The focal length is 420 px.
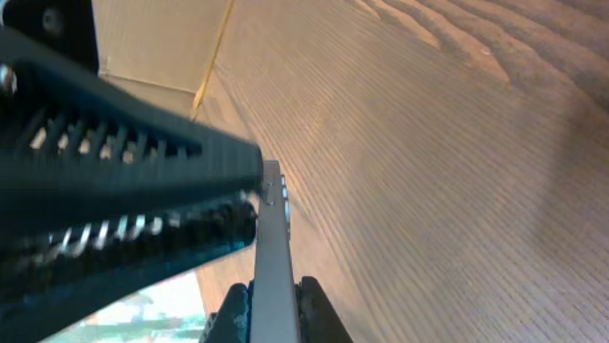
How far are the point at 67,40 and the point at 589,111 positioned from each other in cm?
23.0

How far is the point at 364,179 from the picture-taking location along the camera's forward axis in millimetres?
334

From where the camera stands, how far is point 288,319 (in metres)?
0.075

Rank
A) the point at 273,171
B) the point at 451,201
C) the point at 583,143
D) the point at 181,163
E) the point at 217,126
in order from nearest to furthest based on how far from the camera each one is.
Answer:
the point at 181,163 < the point at 273,171 < the point at 583,143 < the point at 451,201 < the point at 217,126

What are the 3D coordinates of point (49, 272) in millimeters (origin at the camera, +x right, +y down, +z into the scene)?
(-57, 23, 87)

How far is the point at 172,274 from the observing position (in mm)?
101

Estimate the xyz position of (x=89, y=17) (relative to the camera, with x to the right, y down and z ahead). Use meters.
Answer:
(-0.085, -0.061, 0.154)

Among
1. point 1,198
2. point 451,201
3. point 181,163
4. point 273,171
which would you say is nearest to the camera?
point 1,198

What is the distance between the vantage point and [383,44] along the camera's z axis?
1.100 ft

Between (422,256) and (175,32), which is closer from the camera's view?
(422,256)

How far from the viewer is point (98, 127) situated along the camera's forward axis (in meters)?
0.096

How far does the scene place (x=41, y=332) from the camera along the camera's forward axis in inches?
3.45

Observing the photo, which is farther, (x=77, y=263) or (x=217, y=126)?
(x=217, y=126)

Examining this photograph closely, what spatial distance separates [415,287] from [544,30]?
166 millimetres

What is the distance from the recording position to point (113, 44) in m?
0.622

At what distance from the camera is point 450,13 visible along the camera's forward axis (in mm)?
283

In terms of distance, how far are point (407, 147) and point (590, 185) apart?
0.116 meters

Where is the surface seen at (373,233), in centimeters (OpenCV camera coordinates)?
(5.0, 4.6, 31.9)

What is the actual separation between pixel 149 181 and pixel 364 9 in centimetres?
32.5

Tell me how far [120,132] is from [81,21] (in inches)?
3.38

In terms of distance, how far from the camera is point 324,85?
40.0cm
